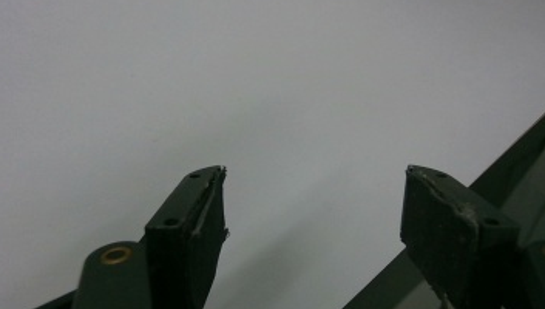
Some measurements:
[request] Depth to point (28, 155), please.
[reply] 15.7 cm.
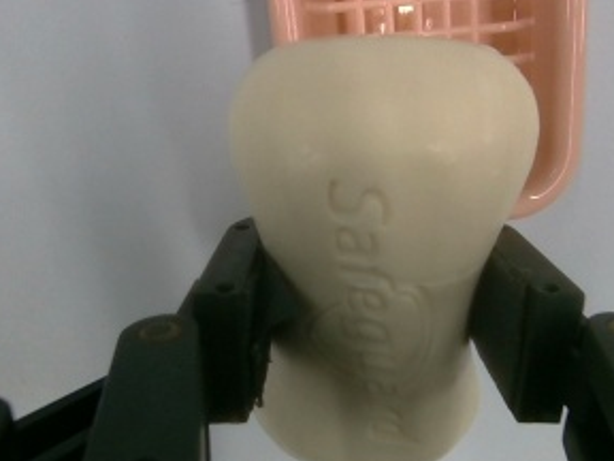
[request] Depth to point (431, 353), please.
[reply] 8.5 cm.
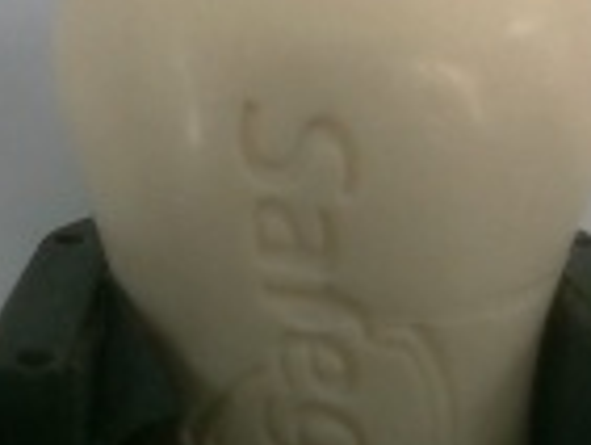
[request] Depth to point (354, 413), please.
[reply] 8.0 cm.
